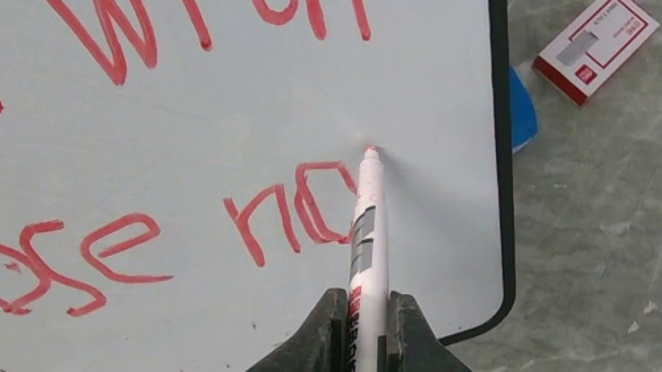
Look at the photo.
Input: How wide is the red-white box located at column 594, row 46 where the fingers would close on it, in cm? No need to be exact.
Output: Looks like 4 cm.
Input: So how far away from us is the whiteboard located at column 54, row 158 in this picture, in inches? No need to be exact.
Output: 7 in.
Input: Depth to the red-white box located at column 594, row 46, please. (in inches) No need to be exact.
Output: Somewhere near 13 in.
